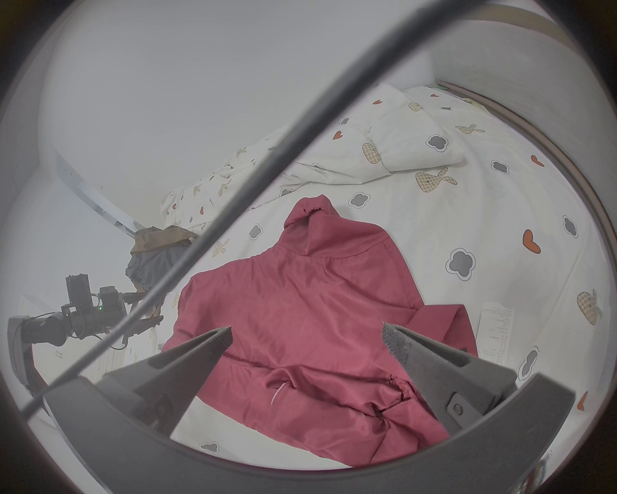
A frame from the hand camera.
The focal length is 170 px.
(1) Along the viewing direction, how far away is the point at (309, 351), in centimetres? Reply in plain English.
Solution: The camera sees the point at (309, 351) at a depth of 21.3 centimetres.
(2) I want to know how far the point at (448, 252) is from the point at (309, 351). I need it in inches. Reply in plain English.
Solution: Measured in 3D, the distance from the point at (448, 252) to the point at (309, 351) is 9.7 inches.
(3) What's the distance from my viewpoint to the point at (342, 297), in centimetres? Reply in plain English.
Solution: Measured from the camera, the point at (342, 297) is 23.2 centimetres away.
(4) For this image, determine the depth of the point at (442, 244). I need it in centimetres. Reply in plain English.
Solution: The distance between the lens and the point at (442, 244) is 21.0 centimetres.
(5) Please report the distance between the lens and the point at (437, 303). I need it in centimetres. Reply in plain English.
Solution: The point at (437, 303) has a depth from the camera of 17.7 centimetres.
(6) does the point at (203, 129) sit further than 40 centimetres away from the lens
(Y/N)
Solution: Y
